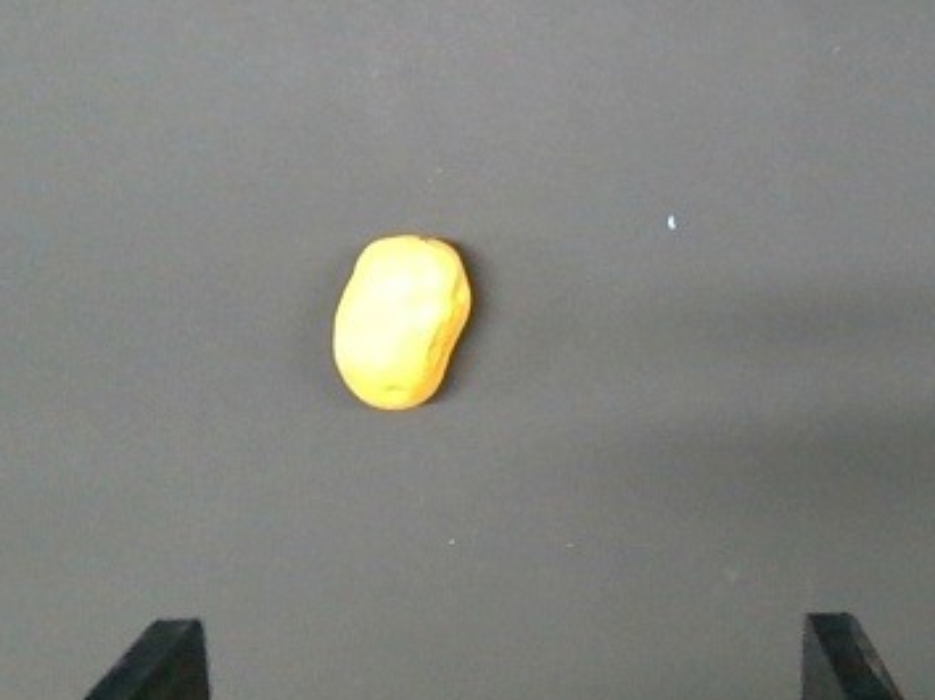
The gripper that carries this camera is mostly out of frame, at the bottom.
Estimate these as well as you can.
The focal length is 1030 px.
State the lateral offset of the potato at column 402, row 310 with respect to the gripper tips. I need it in m. Return JSON. Count right as positive. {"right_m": -0.076}
If I want the jaws centered on the potato at column 402, row 310 vertically in the wrist view, how far up or down do I go, in m? Return JSON. Positive means up. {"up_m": 0.024}
Tool tip moves 0.7 m along its heading. Still short of the potato at column 402, row 310 afterwards? Return JSON. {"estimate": false}
